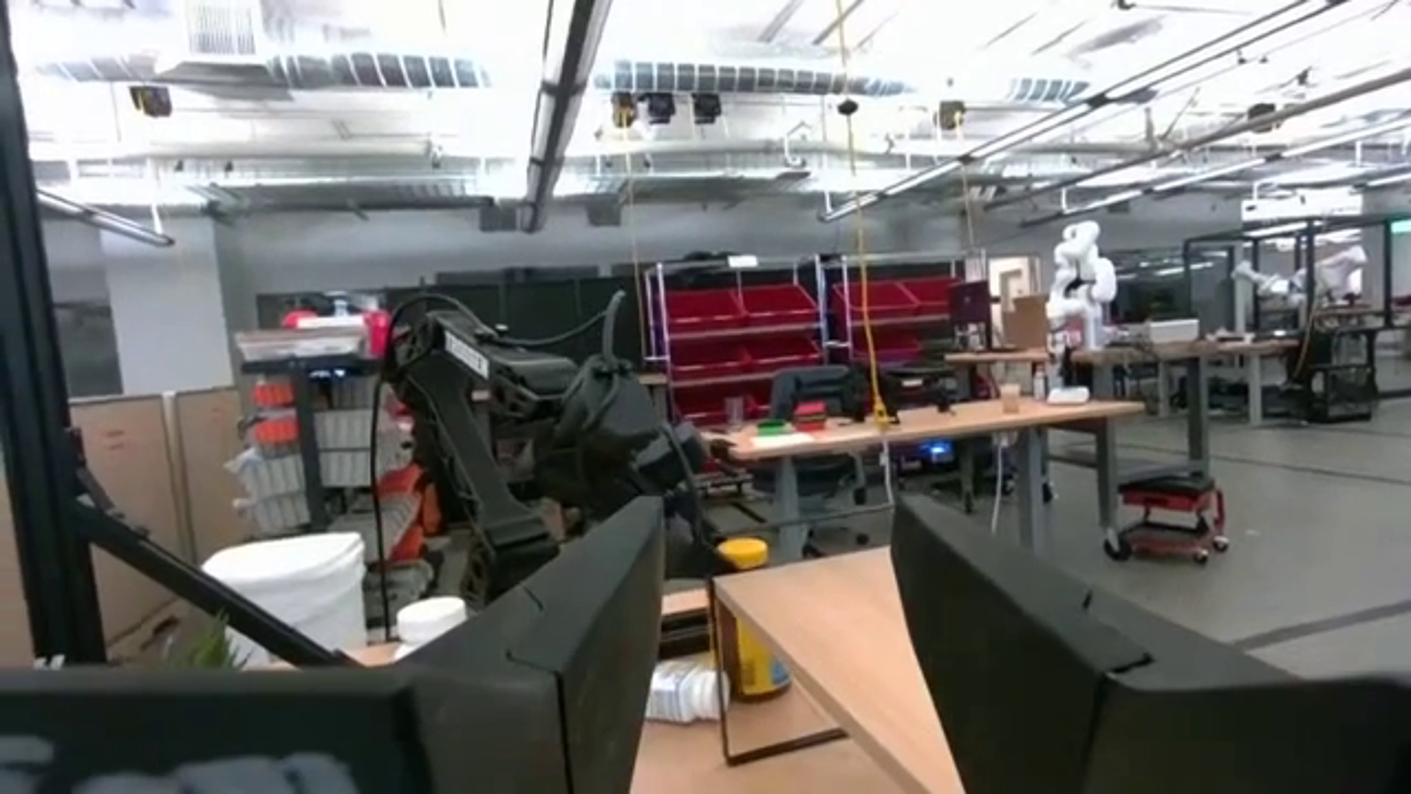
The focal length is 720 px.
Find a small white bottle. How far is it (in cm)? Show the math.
Position in the image: (684, 702)
Endpoints: (683, 721), (690, 662)
Size in the image = √((690 − 683)² + (721 − 662)²) = 59 px
True size ≈ 4.8 cm
Depth = focal length × true size / size in the image = 720 × 4.8 / 59 = 58.6 cm
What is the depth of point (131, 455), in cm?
308.0
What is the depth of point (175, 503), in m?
3.36
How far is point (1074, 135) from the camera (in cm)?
515.2
